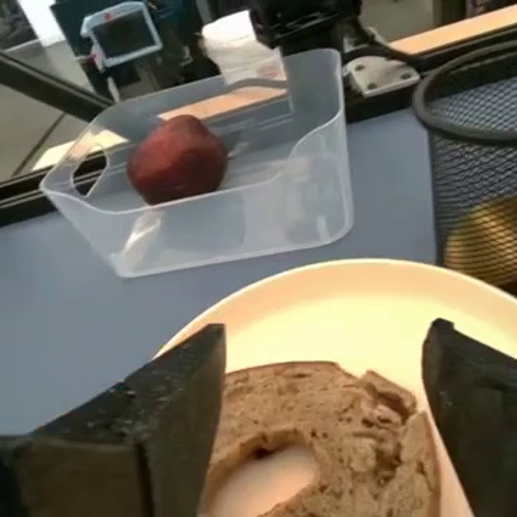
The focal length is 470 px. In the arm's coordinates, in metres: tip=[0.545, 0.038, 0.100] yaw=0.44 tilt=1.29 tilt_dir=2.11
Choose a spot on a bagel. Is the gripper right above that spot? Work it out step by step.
Bagel: at (316, 430)
Going straight down, the gripper lands at: (368, 475)
Gap right in the picture ≈ -0.016 m
Gap up in the picture ≈ 0.018 m
Picture right, in the arm's axes = (cos(yaw), sin(yaw)) = (cos(0.44), sin(0.44)) = (0.905, 0.426)
Picture up, in the arm's axes = (-sin(yaw), cos(yaw)) = (-0.426, 0.905)
Move = gap right * picture right + gap up * picture up = -0.016 * (0.905, 0.426) + 0.018 * (-0.426, 0.905) = (-0.022, 0.009) m
Target = tip + move = (0.545, 0.038) + (-0.022, 0.009) = (0.523, 0.047) m
Distance to move = sqrt((-0.022)^2 + 0.009^2) = 0.024 m
Lined up (within 0.02 m)? 0.024 >= 0.02, so no
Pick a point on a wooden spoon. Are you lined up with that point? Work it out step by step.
Wooden spoon: at (501, 241)
Going straight down, the gripper lands at: (368, 475)
Gap right in the picture ≈ 0.071 m
Gap up in the picture ≈ 0.083 m
Picture right, in the arm's axes = (cos(yaw), sin(yaw)) = (cos(0.44), sin(0.44)) = (0.905, 0.426)
Picture up, in the arm's axes = (-sin(yaw), cos(yaw)) = (-0.426, 0.905)
Move = gap right * picture right + gap up * picture up = 0.071 * (0.905, 0.426) + 0.083 * (-0.426, 0.905) = (0.029, 0.105) m
Target = tip + move = (0.545, 0.038) + (0.029, 0.105) = (0.574, 0.143) m
Distance to move = sqrt(0.029^2 + 0.105^2) = 0.109 m
Lined up (within 0.02 m)? 0.109 >= 0.02, so no
